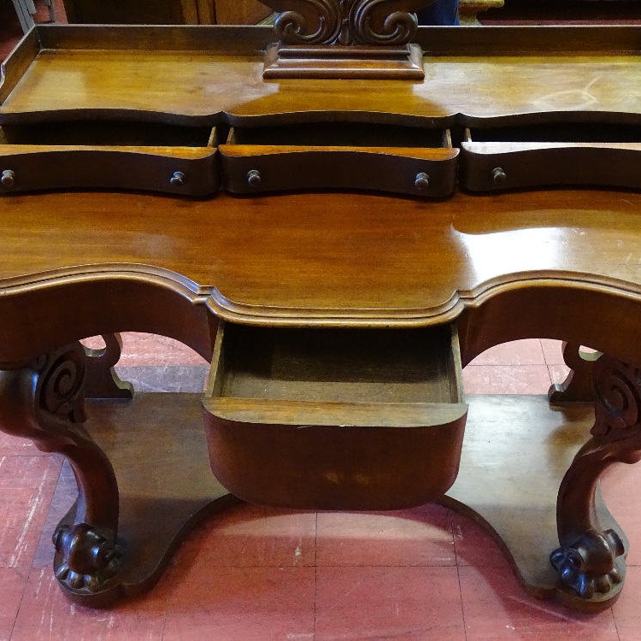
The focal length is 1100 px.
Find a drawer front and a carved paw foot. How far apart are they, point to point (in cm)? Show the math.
Drawer front: at (333, 452), depth ~ 153.4 cm
Carved paw foot: at (590, 562), depth ~ 198.8 cm
Offset in the image plane ~ 52.9 cm
Depth offset = 198.8 - 153.4 = 45.4 cm
Distance = sqrt(offset in the image plane**2 + depth offset**2) = sqrt(52.9**2 + 45.4**2) = 69.7 cm
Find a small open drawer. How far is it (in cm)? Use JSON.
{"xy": [336, 414], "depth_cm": 151.0}
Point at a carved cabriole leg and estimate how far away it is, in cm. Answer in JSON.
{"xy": [63, 433], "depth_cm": 184.3}
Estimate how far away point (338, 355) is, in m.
1.735
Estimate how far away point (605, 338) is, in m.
1.656
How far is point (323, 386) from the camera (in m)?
1.690
